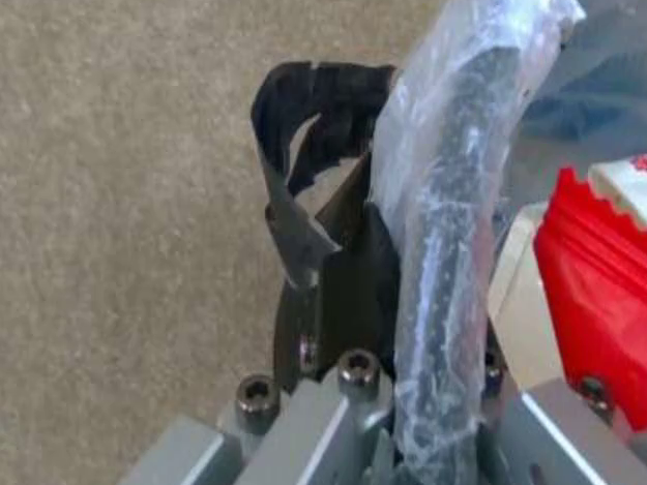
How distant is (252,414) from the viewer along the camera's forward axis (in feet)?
0.320

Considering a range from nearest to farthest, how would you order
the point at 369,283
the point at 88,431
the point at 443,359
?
the point at 443,359
the point at 369,283
the point at 88,431

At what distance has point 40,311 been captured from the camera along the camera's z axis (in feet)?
1.245

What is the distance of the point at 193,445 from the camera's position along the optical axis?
83 millimetres

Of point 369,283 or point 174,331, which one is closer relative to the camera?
point 369,283

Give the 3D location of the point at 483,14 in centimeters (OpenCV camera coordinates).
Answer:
(3.6, -3.8, 11.1)

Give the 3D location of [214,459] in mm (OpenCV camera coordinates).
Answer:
(-18, 27, 82)

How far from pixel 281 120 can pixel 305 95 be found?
0.012 metres

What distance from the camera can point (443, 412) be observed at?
0.091 metres

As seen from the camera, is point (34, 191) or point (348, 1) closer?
point (34, 191)

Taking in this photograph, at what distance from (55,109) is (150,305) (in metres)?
0.151

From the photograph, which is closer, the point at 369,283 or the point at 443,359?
the point at 443,359

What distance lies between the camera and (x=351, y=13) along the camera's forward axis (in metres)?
0.503

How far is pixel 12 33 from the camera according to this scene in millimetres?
433

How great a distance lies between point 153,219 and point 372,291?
326mm

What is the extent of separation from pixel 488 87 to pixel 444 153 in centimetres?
1.5

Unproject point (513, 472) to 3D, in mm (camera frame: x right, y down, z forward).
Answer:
(35, 32, 91)

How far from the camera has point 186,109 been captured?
444 millimetres

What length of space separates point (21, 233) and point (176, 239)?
0.378ft

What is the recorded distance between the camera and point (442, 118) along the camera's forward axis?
10.6cm

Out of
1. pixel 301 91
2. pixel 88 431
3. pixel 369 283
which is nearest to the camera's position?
pixel 369 283

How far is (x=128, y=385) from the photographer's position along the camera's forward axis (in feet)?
1.237
